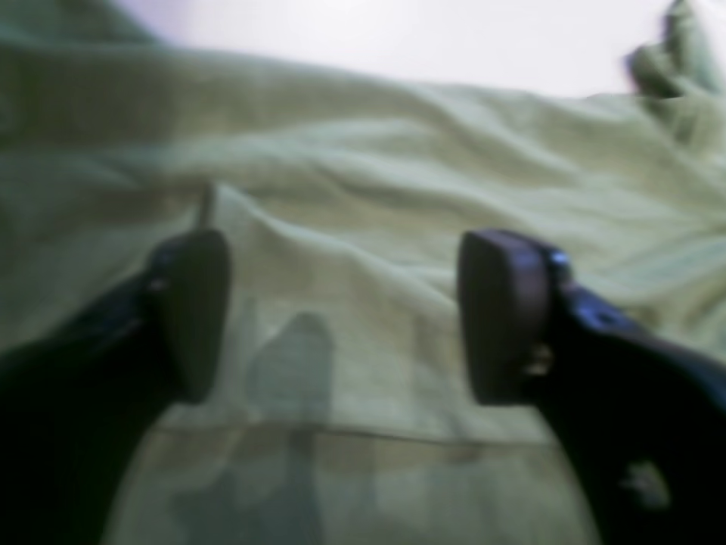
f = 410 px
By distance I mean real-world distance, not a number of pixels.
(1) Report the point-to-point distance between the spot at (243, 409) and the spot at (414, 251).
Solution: 10.2 cm
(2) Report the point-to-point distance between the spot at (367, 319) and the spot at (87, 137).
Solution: 13.2 cm
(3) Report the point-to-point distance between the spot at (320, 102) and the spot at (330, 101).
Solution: 0.6 cm
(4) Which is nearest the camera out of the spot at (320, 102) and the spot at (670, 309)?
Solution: the spot at (320, 102)
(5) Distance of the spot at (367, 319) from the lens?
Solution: 18.1 cm
